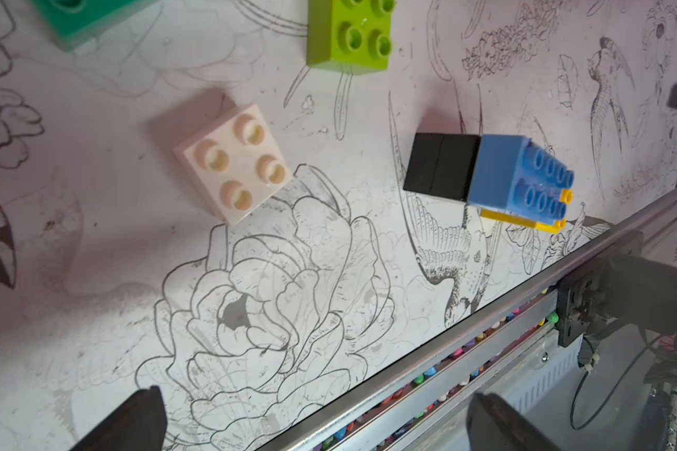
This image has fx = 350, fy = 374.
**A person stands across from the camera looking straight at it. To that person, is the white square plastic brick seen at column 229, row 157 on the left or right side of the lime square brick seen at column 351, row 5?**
right

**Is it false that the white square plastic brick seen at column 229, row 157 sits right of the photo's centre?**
yes

